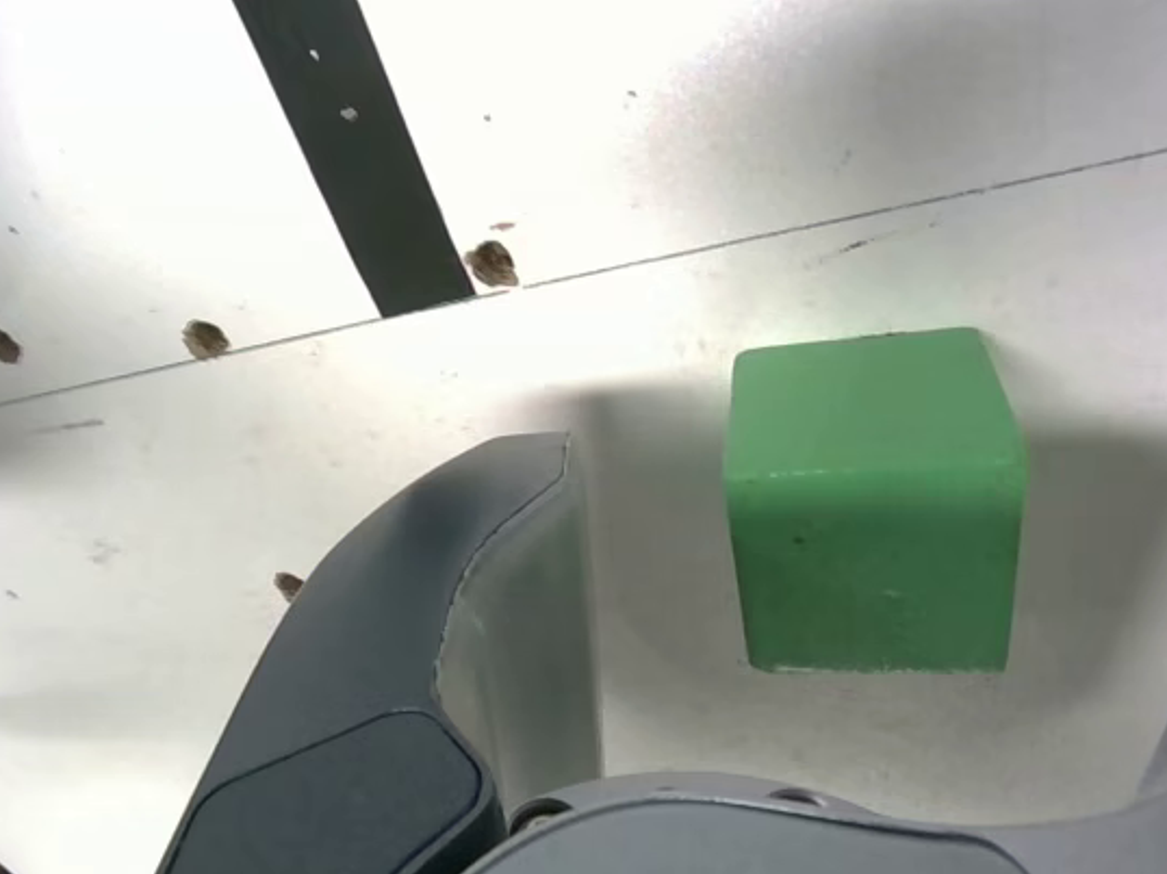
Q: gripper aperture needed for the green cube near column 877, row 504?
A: Approximately 0.04m.
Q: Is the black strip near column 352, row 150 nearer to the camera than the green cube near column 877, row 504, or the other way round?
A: The closer one is the green cube.
